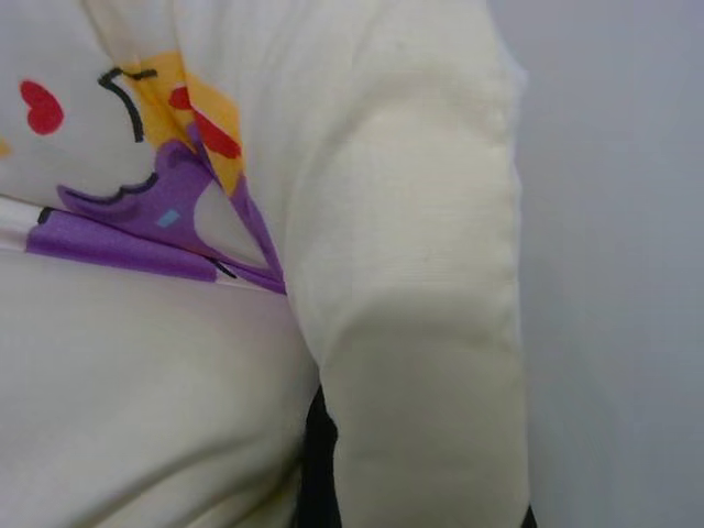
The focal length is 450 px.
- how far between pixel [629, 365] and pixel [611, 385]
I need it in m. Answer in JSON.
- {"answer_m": 0.013}
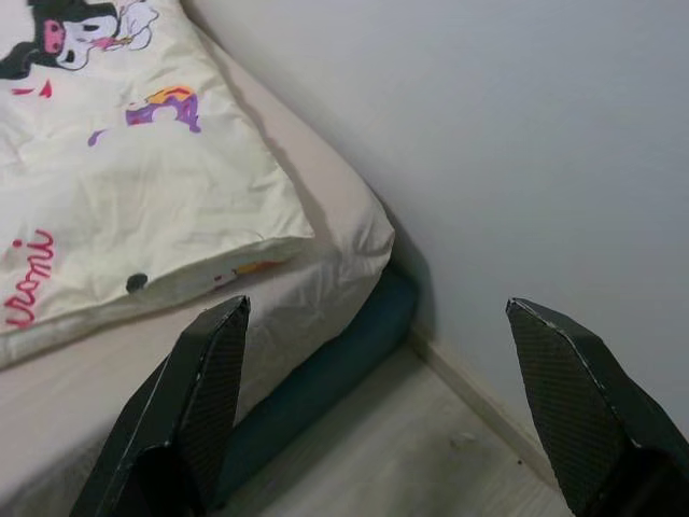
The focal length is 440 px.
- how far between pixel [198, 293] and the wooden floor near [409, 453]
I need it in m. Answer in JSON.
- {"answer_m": 0.507}
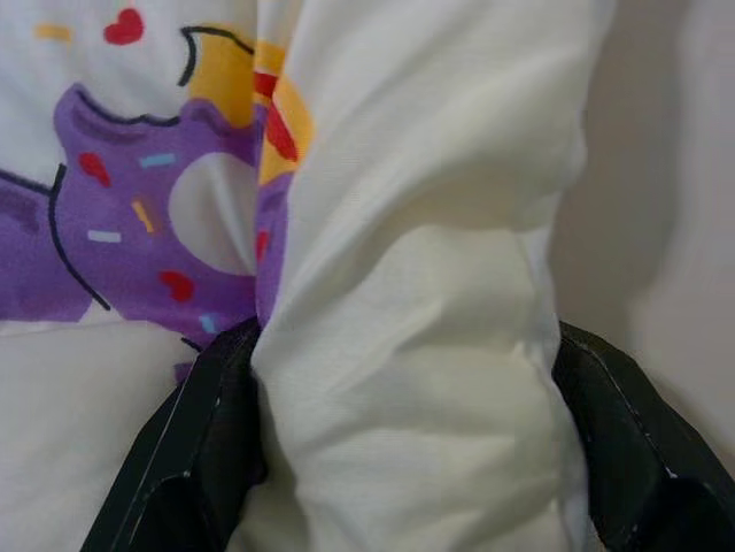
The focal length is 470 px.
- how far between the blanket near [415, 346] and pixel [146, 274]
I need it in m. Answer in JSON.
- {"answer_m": 0.061}
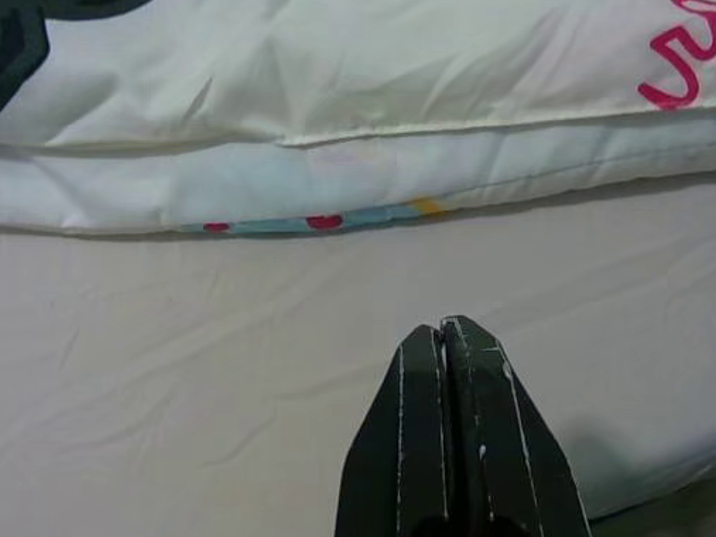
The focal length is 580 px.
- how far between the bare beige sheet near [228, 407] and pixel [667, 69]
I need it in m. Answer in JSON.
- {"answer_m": 0.207}
